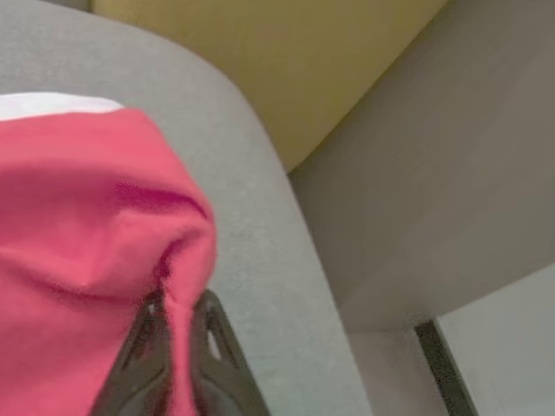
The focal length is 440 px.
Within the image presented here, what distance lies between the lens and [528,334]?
685 millimetres

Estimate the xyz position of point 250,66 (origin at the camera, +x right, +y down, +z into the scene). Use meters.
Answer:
(-0.028, -0.134, 0.445)

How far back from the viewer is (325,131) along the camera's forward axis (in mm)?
574

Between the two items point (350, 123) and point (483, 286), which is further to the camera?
point (483, 286)

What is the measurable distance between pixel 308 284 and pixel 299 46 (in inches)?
10.45

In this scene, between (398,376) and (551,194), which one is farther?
(398,376)

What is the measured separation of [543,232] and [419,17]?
264 millimetres

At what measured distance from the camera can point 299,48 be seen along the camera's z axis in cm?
45.2

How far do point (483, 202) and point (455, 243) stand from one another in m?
0.056

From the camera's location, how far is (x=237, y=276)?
231 millimetres

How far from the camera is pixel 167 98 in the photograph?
304 mm

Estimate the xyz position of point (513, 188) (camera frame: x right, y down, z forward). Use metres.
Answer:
(0.199, -0.014, 0.441)

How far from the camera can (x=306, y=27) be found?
0.435m

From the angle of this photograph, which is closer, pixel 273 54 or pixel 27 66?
pixel 27 66

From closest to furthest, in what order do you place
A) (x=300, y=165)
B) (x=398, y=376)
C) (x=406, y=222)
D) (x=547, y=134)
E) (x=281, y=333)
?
(x=281, y=333) → (x=547, y=134) → (x=406, y=222) → (x=300, y=165) → (x=398, y=376)

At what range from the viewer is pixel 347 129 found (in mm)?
580

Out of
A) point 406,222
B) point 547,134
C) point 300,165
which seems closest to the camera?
point 547,134

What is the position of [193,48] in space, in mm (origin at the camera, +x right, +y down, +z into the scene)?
(-76, -143, 411)

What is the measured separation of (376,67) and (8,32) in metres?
0.373

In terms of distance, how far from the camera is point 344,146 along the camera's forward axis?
0.583 m

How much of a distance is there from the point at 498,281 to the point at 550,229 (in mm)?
154

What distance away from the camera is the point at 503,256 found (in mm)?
579

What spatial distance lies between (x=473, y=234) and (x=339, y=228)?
0.489 feet
